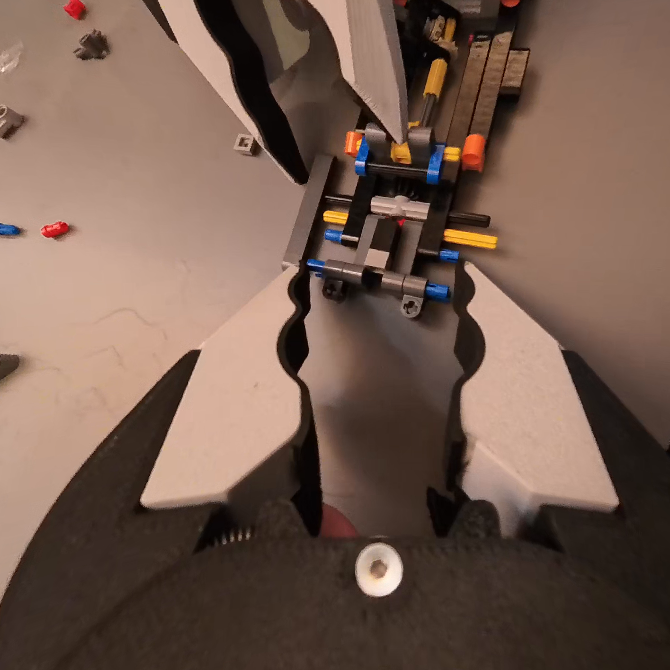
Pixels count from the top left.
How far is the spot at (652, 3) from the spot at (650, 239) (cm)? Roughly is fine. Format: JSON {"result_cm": 11}
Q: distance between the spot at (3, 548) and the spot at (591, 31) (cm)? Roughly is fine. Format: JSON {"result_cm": 33}
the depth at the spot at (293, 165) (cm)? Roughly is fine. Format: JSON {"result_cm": 16}
